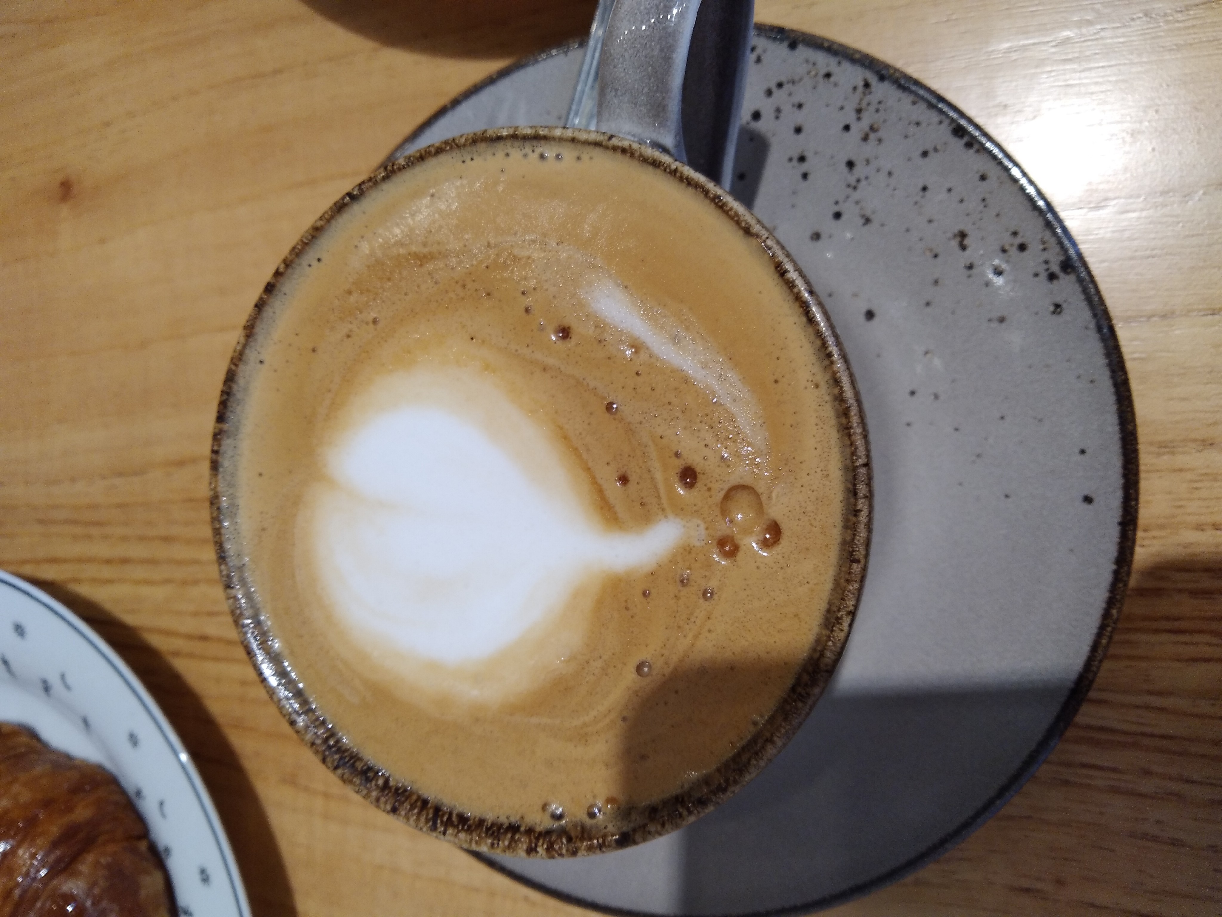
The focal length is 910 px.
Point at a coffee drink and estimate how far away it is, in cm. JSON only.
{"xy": [541, 490], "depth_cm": 12.0}
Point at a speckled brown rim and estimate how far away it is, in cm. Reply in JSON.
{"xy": [639, 817], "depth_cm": 10.9}
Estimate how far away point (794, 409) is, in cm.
10.8
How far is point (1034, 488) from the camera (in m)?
0.132
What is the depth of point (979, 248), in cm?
13.5
